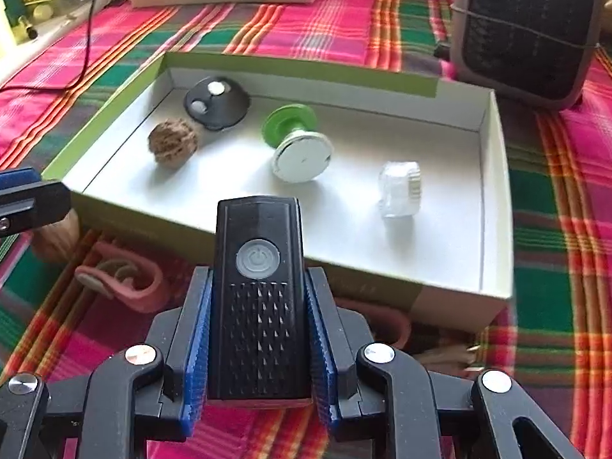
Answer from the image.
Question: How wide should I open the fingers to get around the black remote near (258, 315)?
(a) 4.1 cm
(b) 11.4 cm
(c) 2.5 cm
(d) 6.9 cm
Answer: c

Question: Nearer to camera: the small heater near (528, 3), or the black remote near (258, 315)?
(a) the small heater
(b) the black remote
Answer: b

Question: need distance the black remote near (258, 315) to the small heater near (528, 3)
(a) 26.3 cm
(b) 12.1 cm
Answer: a

